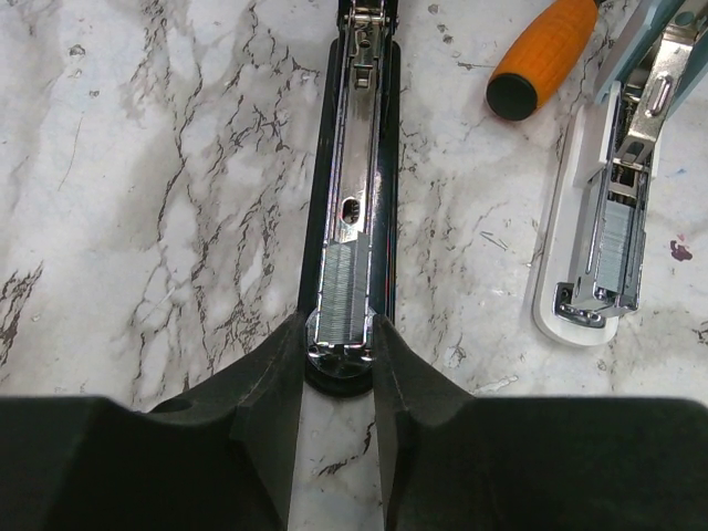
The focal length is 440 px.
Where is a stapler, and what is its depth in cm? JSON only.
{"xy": [655, 65], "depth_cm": 14.8}
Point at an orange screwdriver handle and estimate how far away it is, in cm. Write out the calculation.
Position in the image: (542, 58)
Edges: (520, 36), (568, 72)
Span in pixels = √((568 − 520)² + (72 − 36)²) = 60 px
Real span ≈ 2.4 cm
Depth = focal length × real span / span in pixels = 440 × 2.4 / 60 = 17.6 cm
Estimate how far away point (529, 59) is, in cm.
16.8
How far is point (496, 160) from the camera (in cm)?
18.5
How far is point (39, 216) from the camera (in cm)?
17.3
